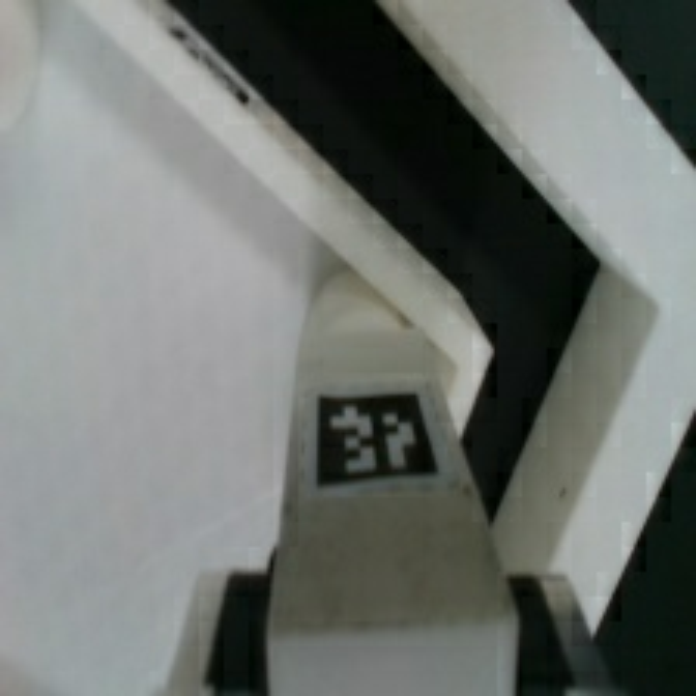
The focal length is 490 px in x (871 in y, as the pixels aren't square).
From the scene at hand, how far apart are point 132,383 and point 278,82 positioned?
68 mm

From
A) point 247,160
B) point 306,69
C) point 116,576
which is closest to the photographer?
point 247,160

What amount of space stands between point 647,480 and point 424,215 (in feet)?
0.24

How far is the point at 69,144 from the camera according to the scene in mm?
136

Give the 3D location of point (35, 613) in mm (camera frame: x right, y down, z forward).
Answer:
(-104, 50, 161)

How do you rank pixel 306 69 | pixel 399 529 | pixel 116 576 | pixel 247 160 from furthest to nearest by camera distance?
pixel 116 576 > pixel 306 69 > pixel 247 160 > pixel 399 529

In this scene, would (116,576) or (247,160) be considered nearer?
(247,160)

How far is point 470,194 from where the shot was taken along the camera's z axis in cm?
14.7

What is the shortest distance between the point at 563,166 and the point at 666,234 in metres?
0.03

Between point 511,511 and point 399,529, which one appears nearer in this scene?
point 399,529

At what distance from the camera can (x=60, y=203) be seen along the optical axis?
5.46 inches

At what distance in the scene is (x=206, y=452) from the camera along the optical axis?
6.09 inches

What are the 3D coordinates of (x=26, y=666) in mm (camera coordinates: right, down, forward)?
(-110, 61, 164)

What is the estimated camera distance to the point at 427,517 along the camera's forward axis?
0.228 feet

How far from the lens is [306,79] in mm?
137

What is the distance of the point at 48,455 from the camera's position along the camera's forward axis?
152 mm

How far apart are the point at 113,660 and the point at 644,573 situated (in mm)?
185

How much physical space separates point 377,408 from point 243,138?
0.05 metres

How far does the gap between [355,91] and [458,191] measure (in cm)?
3.5

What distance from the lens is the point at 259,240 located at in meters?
0.14

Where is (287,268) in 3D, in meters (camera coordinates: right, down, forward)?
(-0.019, -0.012, 0.146)

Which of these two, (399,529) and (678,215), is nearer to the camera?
(399,529)

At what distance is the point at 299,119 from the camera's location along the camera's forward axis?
0.457 ft
